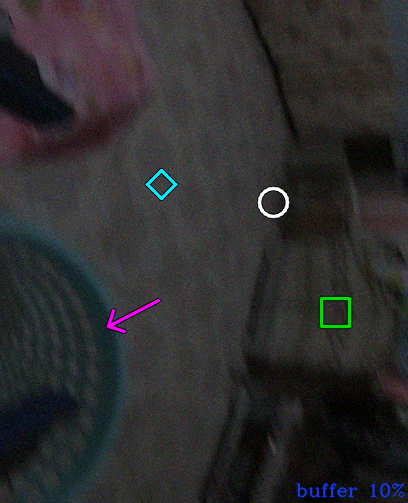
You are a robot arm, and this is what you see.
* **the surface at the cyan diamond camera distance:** 1.17 m
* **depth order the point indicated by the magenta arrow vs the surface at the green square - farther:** the surface at the green square
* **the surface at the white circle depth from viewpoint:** 2.37 m
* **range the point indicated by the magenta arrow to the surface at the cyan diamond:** 0.96 m
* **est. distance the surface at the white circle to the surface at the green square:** 0.93 m
